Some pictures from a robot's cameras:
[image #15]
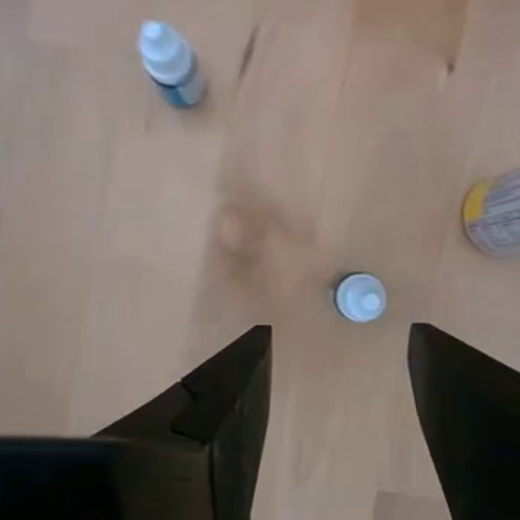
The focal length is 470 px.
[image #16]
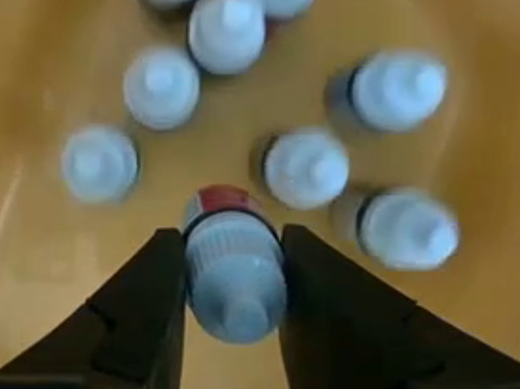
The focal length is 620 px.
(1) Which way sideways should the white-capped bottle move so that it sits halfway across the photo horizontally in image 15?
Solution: left
